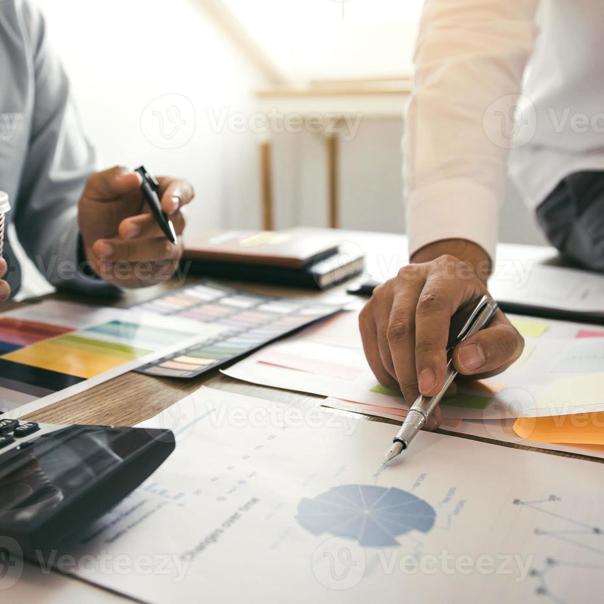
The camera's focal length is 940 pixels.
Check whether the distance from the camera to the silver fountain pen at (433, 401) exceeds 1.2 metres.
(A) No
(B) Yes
A
